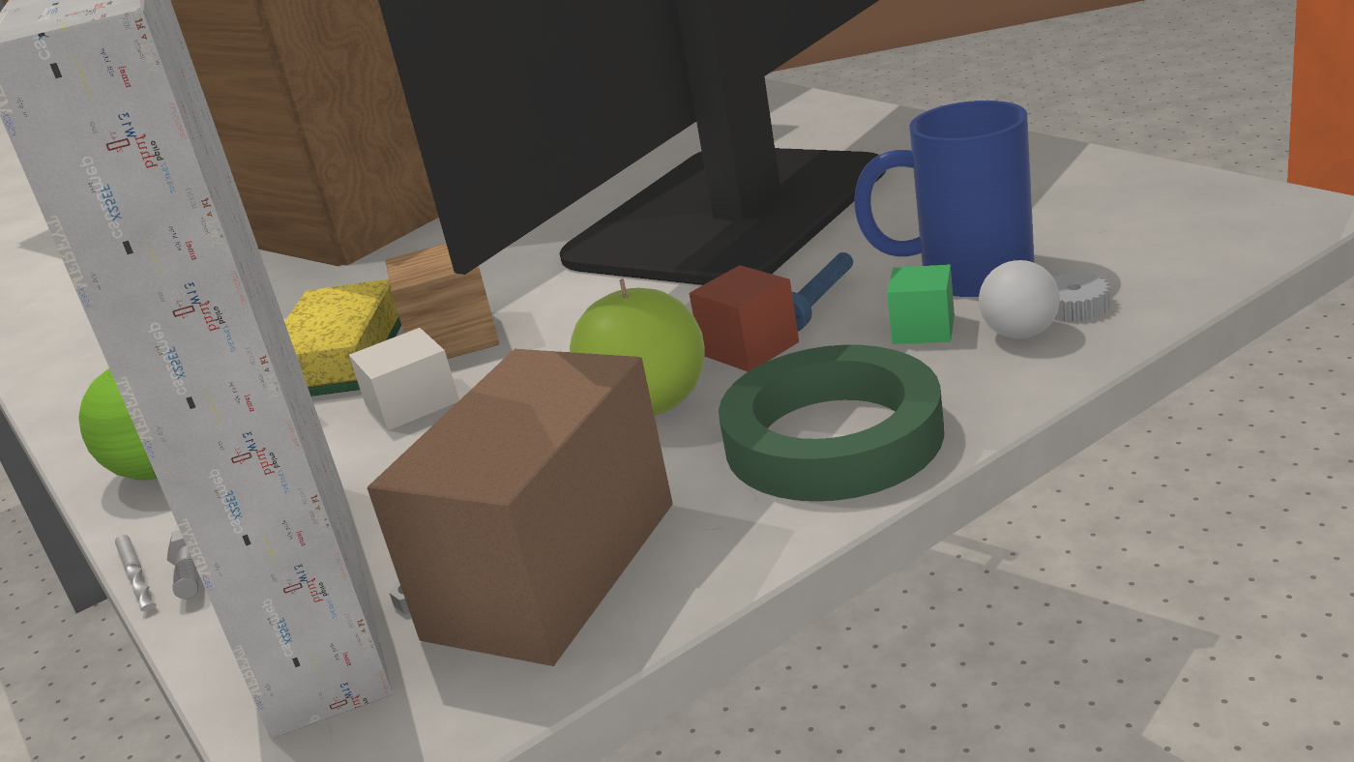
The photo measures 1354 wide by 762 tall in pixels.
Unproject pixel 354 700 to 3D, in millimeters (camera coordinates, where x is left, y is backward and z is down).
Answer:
(134, -542, 133)

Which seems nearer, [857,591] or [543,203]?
[857,591]

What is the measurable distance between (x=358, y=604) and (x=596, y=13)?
0.418 meters

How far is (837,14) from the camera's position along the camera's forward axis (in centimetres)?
104.2

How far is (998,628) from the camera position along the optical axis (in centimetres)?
167.9

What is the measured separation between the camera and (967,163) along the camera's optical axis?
733 millimetres

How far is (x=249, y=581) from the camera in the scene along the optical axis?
50.4 cm

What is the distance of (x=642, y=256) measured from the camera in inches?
34.95

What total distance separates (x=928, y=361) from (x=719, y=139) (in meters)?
0.257

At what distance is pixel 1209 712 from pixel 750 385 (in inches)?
42.01

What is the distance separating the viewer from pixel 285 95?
3.081 feet

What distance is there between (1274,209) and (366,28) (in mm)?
642

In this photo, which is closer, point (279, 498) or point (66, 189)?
point (66, 189)

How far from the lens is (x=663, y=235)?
3.000ft

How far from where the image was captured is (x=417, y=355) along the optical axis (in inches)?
29.71

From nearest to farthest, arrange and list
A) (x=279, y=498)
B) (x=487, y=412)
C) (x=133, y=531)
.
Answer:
(x=279, y=498), (x=487, y=412), (x=133, y=531)

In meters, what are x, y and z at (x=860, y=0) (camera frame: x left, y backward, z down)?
(-0.150, -1.071, -0.312)
